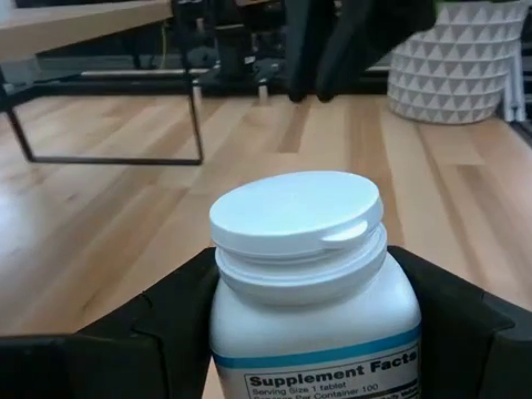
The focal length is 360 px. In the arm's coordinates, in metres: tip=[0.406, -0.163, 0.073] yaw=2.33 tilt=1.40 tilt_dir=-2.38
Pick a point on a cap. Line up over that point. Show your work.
Cap: pixel (296, 216)
Spot straight below the gripper: (299, 266)
Gap right in the picture ≈ -0.004 m
Gap up in the picture ≈ -0.024 m (measured parallel to the ground, though from here the point appears above the landing spot)
Picture right, in the arm's axes = (cos(yaw), sin(yaw)) = (cos(2.33), sin(2.33)) = (-0.688, 0.725)
Picture up, in the arm's axes = (-sin(yaw), cos(yaw)) = (-0.725, -0.688)
Move = gap right · picture right + gap up · picture up = -0.004 · (-0.688, 0.725) + (-0.024) · (-0.725, -0.688) = (0.020, 0.014) m
Target = tip + move = (0.406, -0.163) + (0.020, 0.014) = (0.426, -0.149) m
Length of the move = √(0.020² + 0.014²) = 0.024 m
Already lined up (within 0.02 m)? 0.024 ≥ 0.02, so no
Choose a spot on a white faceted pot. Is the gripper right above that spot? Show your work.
White faceted pot: pixel (457, 67)
Spot straight below the gripper: (299, 266)
Gap right in the picture ≈ 0.198 m
Gap up in the picture ≈ 0.328 m
Picture right, in the arm's axes = (cos(yaw), sin(yaw)) = (cos(2.33), sin(2.33)) = (-0.688, 0.725)
Picture up, in the arm's axes = (-sin(yaw), cos(yaw)) = (-0.725, -0.688)
Move = gap right · picture right + gap up · picture up = 0.198 · (-0.688, 0.725) + 0.328 · (-0.725, -0.688) = (-0.374, -0.082) m
Target = tip + move = (0.406, -0.163) + (-0.374, -0.082) = (0.032, -0.245) m
Length of the move = √((-0.374)² + (-0.082)²) = 0.383 m
Lined up (within 0.02 m)? 0.383 ≥ 0.02, so no
